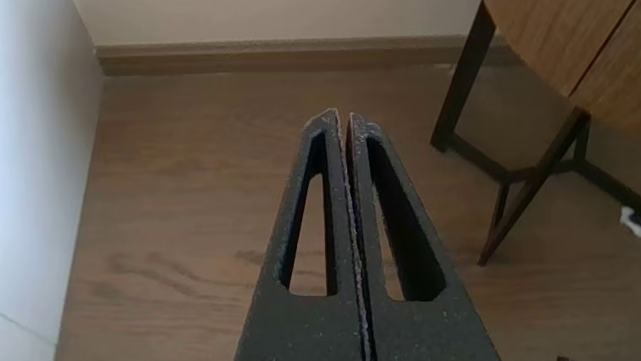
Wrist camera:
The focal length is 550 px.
### Is point (138, 87) farther from the camera than point (17, 100)?
Yes.

### Need depth of point (374, 29) from the camera. Answer in cm. Use a full sentence.
The range from the camera to point (374, 29) is 100.7 cm.

### Tell me the distance from the viewpoint to point (640, 5). Answer in cm. Use a full sentence.
Measured from the camera, point (640, 5) is 39.4 cm away.

### Give an estimate of the distance between point (196, 73) and point (396, 126). Answer in cm. Use a full sentence.
Measured in 3D, the distance from point (196, 73) to point (396, 126) is 40.3 cm.

